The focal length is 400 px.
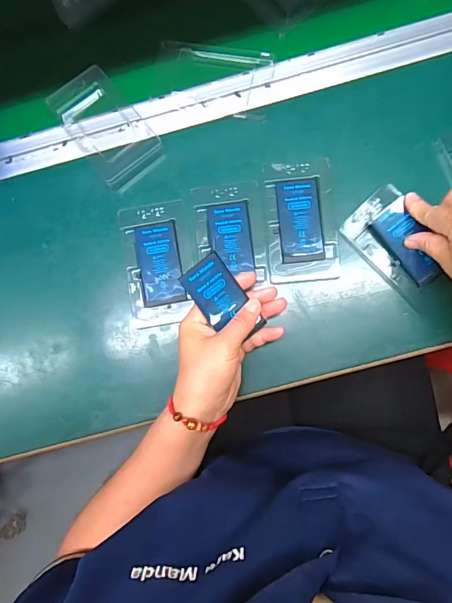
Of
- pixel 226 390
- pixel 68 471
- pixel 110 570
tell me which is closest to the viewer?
pixel 110 570

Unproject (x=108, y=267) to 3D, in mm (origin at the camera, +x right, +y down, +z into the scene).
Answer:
(-126, -37, 429)

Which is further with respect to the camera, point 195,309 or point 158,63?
point 158,63

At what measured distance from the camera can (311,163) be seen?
1.377ft

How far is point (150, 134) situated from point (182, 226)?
11.0 centimetres

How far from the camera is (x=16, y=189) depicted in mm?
445

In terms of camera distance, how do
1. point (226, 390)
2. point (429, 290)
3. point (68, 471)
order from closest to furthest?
point (226, 390) < point (429, 290) < point (68, 471)

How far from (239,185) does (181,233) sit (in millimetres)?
80

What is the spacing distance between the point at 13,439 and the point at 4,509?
89.9cm

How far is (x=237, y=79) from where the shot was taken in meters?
0.441

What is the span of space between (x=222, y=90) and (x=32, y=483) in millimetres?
1197

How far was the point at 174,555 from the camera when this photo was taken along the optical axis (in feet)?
0.832

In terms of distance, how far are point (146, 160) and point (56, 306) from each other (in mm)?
185

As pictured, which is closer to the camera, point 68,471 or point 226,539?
point 226,539

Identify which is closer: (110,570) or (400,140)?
(110,570)

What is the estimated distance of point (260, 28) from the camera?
444 millimetres

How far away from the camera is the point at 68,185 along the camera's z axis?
43.9 centimetres

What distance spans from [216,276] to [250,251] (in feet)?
0.221

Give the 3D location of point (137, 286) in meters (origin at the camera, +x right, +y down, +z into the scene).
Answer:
(-0.093, -0.015, 0.420)

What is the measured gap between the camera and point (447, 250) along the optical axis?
13.93 inches

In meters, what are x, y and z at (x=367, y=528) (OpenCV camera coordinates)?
(0.089, 0.143, 0.251)

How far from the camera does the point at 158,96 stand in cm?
44.4

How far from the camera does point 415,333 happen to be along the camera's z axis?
41.0cm
